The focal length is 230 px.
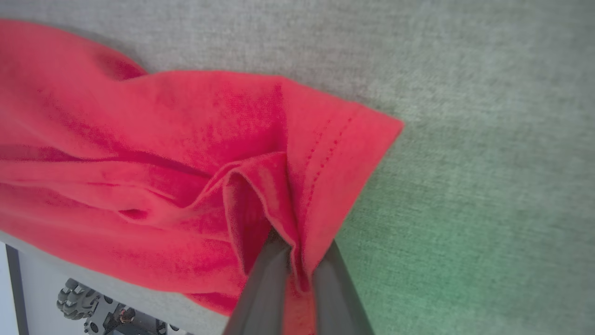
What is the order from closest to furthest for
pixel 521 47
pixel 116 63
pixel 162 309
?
pixel 521 47 → pixel 116 63 → pixel 162 309

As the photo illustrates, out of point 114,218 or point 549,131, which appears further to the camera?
point 114,218

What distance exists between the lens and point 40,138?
4.49 inches

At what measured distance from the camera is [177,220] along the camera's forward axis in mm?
100

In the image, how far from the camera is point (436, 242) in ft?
0.268

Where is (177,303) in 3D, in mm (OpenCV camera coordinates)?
(-77, 89, 146)

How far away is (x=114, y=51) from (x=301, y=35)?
7.7cm

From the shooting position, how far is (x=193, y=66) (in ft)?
0.289

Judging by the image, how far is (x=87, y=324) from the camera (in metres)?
0.437

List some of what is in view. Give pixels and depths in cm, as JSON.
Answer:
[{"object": "garment", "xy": [185, 153], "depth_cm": 9.5}]

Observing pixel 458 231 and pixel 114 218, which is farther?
pixel 114 218

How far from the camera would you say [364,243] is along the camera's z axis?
0.088 m

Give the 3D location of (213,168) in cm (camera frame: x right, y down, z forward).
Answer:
(-3.4, 0.1, 9.4)

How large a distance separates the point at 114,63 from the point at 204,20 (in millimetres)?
42

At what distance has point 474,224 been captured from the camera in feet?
0.255

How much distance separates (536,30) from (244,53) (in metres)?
0.092

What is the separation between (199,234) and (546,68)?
0.448ft

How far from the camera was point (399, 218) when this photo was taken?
3.28 inches
